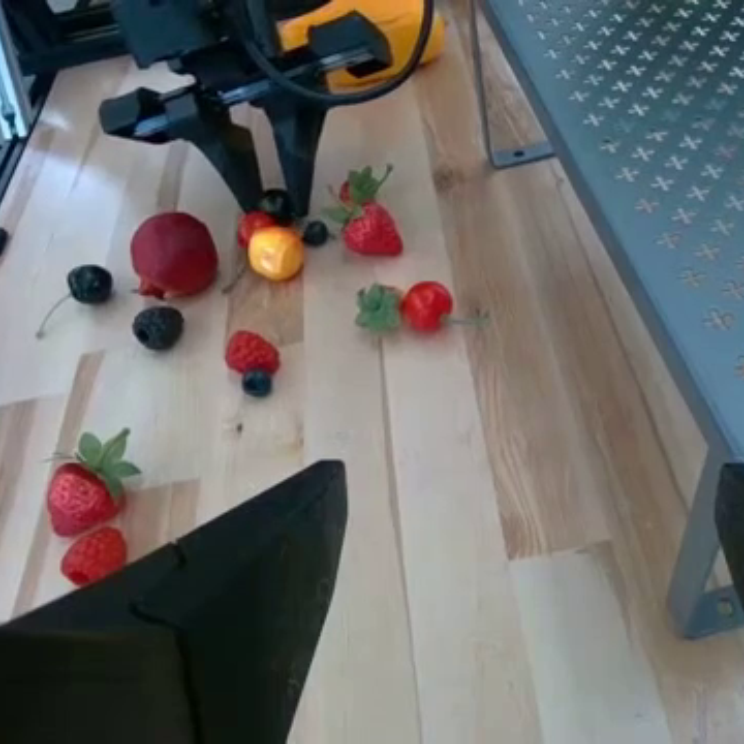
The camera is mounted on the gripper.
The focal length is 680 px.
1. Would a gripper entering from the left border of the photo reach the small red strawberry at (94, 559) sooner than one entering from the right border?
Yes
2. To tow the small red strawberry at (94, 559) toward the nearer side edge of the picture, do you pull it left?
Yes
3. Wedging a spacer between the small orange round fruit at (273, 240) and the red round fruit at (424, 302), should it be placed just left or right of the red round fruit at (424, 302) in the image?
Left
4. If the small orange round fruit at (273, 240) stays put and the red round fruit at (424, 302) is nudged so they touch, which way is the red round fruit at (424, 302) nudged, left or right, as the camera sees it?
Left
